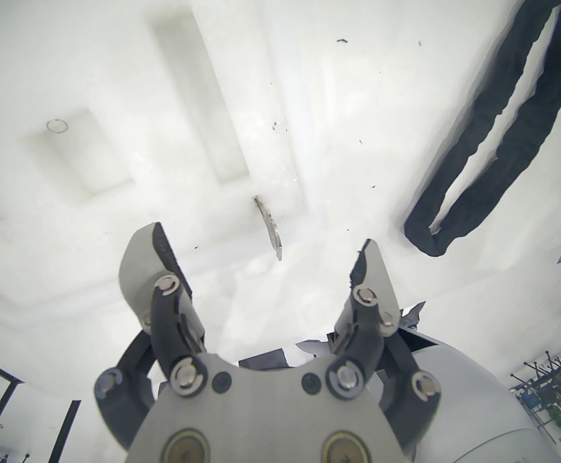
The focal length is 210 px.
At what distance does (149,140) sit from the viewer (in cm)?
11.5

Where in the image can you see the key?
[267, 221]

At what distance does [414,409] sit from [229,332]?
25.2 cm

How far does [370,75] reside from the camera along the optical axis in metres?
0.15

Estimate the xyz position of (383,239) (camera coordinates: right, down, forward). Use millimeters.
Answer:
(130, 5, 235)

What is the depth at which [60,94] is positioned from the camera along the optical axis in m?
0.10

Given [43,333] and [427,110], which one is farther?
[43,333]

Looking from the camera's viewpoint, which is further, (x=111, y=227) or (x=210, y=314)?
(x=210, y=314)

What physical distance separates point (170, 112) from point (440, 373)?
21.89 inches

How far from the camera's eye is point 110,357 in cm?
26.9

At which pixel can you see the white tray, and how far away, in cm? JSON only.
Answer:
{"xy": [110, 154], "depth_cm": 11.5}

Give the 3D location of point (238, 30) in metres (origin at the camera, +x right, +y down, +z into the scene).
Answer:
(-0.018, -0.125, 0.121)

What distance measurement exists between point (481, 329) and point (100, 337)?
2381mm

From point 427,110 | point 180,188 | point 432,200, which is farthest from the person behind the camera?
point 432,200

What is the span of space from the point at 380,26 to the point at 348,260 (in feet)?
0.68

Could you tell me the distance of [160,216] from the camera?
0.469 ft

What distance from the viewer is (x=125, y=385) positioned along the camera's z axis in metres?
0.07

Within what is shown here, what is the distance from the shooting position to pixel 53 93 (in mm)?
94

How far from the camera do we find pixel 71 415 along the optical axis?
59.1cm
